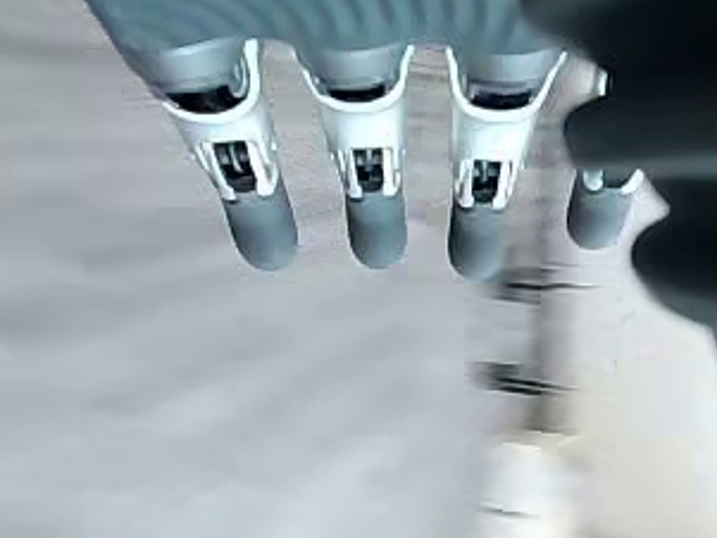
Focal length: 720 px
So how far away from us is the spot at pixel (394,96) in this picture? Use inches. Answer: 6 in.
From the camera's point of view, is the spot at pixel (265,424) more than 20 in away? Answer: Yes.
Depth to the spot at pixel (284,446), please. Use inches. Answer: 39 in.
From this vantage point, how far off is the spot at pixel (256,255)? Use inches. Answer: 7 in.
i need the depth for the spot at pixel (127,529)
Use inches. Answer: 30 in.
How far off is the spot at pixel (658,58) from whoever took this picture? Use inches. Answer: 3 in.
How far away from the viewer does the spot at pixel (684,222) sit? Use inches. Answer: 3 in.
